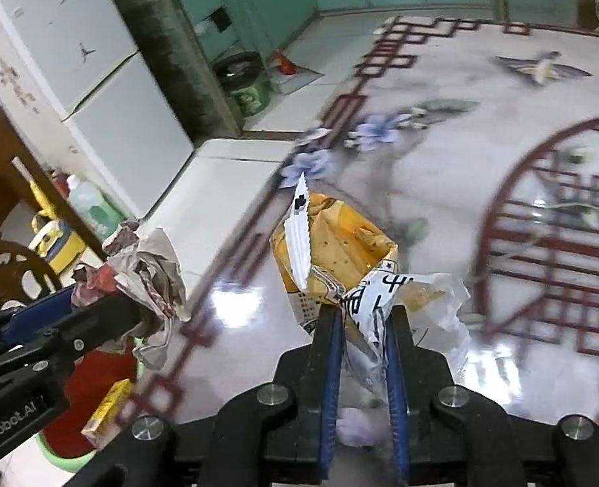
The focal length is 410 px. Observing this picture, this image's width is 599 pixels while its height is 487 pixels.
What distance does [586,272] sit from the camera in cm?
25.9

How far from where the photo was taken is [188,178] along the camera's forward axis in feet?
6.190

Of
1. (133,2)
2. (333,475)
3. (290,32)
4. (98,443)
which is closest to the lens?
(333,475)

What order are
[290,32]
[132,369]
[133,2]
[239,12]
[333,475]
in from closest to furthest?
[333,475] < [132,369] < [133,2] < [239,12] < [290,32]

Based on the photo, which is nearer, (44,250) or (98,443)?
(98,443)

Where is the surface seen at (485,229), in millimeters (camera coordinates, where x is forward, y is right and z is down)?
(318, 157, -10)

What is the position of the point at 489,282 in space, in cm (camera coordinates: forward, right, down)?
(28.9, 14.6, 3.2)

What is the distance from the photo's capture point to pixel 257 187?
165.8 cm

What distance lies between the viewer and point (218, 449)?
64mm

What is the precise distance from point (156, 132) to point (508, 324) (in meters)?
1.797

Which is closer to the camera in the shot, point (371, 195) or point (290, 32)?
point (371, 195)

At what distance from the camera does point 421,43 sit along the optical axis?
0.539 meters

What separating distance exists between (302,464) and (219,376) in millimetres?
275

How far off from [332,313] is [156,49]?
1.948 m

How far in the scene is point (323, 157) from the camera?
443 millimetres

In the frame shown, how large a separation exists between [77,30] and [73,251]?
1026 mm

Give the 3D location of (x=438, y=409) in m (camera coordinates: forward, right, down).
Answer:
(0.072, 0.026, 0.033)

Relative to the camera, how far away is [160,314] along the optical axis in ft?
0.623

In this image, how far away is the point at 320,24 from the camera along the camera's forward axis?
256.6 centimetres

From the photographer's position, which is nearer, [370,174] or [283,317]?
[283,317]

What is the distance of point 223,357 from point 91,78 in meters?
1.522

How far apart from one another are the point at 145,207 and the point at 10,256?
123.8cm

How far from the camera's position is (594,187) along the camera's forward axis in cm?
29.9
